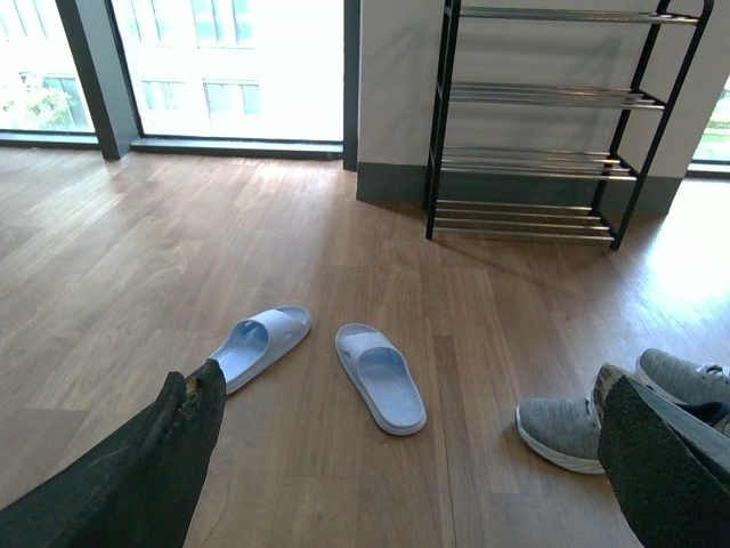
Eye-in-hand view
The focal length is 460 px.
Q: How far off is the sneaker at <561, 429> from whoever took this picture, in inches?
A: 25.4 in.
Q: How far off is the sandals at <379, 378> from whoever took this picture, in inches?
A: 28.9 in.
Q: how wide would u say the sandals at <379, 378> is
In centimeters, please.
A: 9.1 cm.
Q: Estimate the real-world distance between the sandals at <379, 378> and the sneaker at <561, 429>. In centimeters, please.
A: 27.8 cm.
